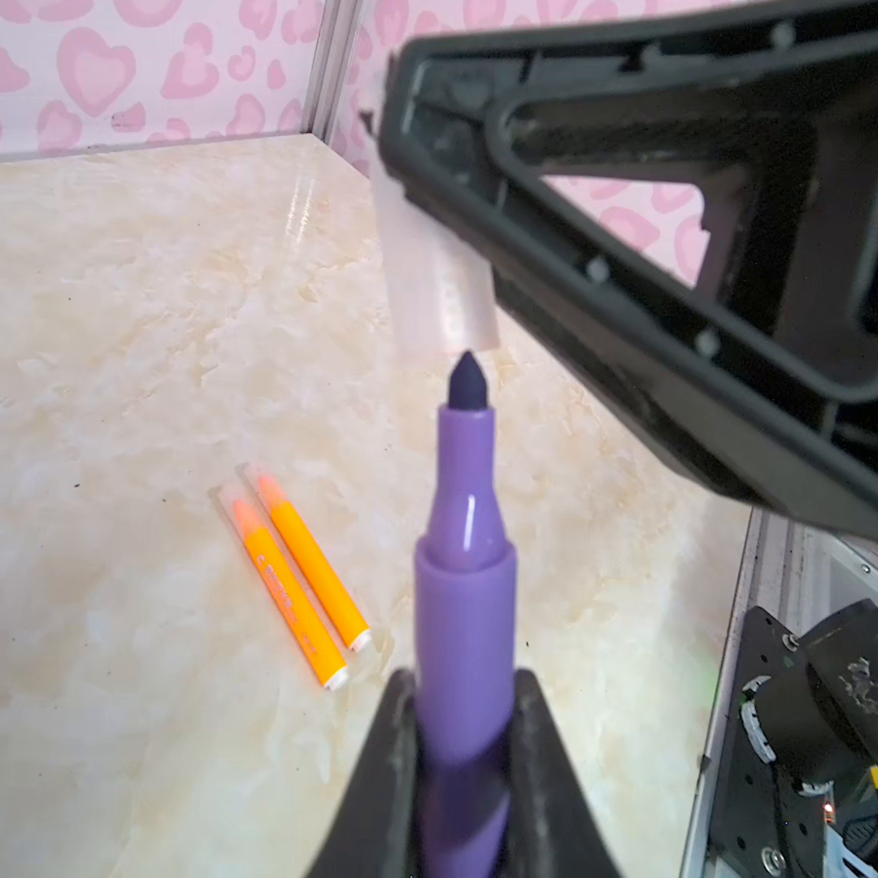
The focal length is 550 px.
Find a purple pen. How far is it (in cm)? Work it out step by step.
Position in the image: (466, 558)
Edge pixels: (415, 615), (515, 615)
Size in pixels = 515 - 415 = 100 px
Physical size ≈ 1.3 cm
Depth = focal length × physical size / size in pixels = 550 × 1.3 / 100 = 7.2 cm
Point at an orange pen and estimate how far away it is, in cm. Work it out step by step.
Position in the image: (297, 537)
Edge pixels: (253, 463), (363, 647)
Size in pixels = √((363 - 253)² + (647 - 463)²) = 214 px
Physical size ≈ 13.6 cm
Depth = focal length × physical size / size in pixels = 550 × 13.6 / 214 = 35.0 cm
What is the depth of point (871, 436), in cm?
6.5
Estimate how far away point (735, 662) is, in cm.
43.5
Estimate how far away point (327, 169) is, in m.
0.703
